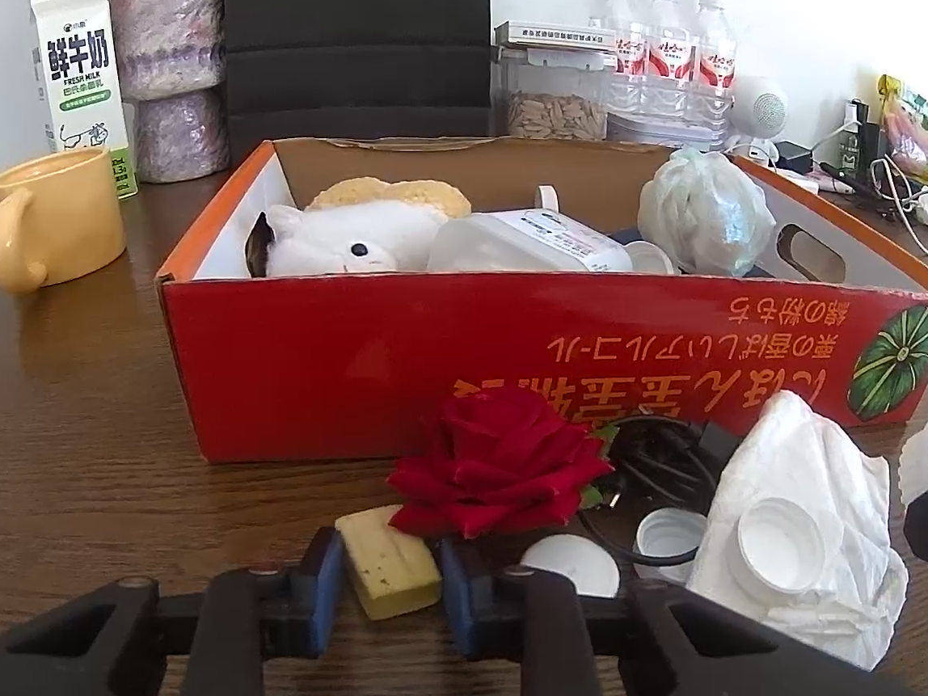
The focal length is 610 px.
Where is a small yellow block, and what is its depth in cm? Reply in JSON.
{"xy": [394, 575], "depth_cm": 15.0}
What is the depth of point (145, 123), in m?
0.537
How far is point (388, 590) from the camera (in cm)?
14.8
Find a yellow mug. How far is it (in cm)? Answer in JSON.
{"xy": [57, 221], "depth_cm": 33.9}
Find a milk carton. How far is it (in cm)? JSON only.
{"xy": [75, 69], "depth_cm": 44.0}
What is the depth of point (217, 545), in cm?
18.0
